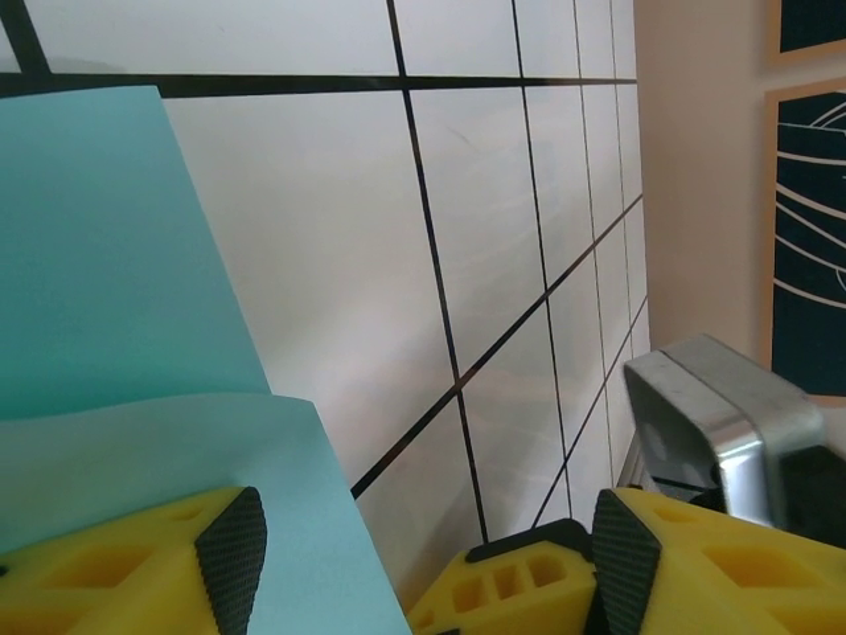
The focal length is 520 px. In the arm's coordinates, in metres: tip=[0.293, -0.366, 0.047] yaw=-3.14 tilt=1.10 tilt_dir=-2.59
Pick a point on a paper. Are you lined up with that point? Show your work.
Paper: at (119, 304)
Where the gripper would land if lowered straight down: (311, 486)
Error right in the image ≈ -0.037 m
Error up in the image ≈ 0.036 m
Image right, in the arm's axes = (cos(yaw), sin(yaw)) = (cos(-3.14), sin(-3.14)) = (-1.000, -0.002)
Image up, in the arm's axes = (-sin(yaw), cos(yaw)) = (0.002, -1.000)
Move = error right × image right + error up × image up = -0.037 × (-1.000, -0.002) + 0.036 × (0.002, -1.000) = (0.037, -0.036) m
Target = tip + move = (0.293, -0.366) + (0.037, -0.036) = (0.330, -0.402) m
Distance to move = √(0.037² + (-0.036)²) = 0.052 m
Lined up (within 0.02 m)? 0.052 ≥ 0.02, so no
